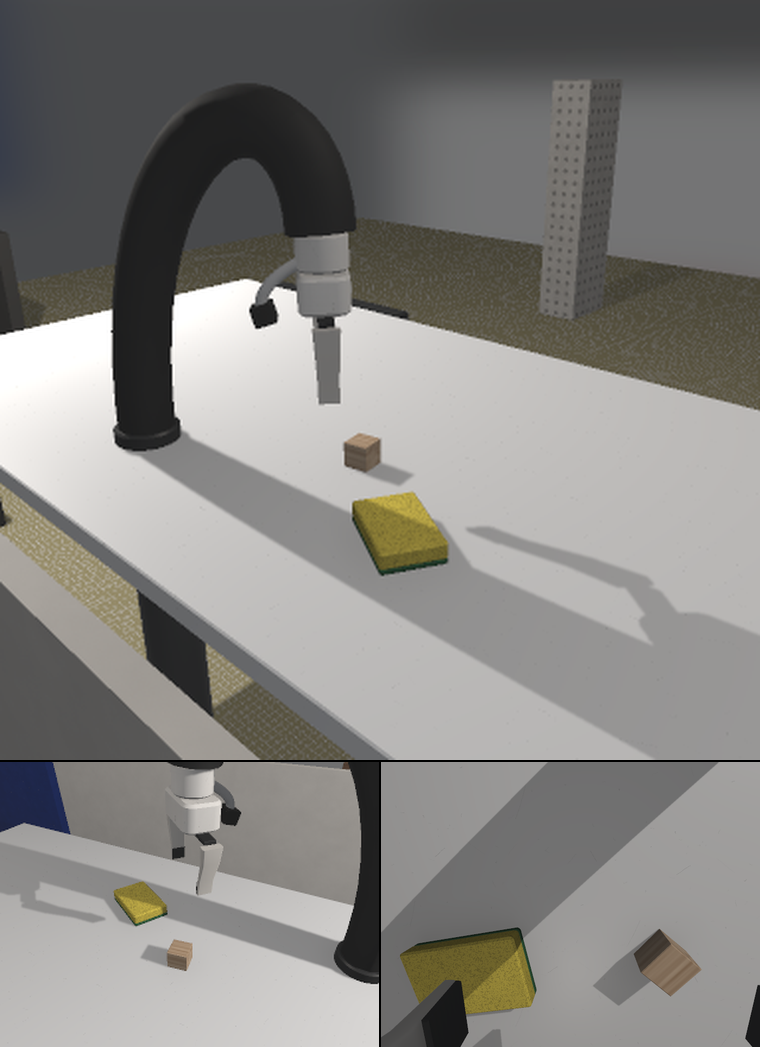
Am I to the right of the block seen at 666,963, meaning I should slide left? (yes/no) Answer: No
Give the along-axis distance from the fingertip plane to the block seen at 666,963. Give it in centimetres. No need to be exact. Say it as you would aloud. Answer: Ten centimetres
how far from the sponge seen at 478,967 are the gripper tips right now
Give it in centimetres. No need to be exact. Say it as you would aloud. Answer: Sixteen centimetres
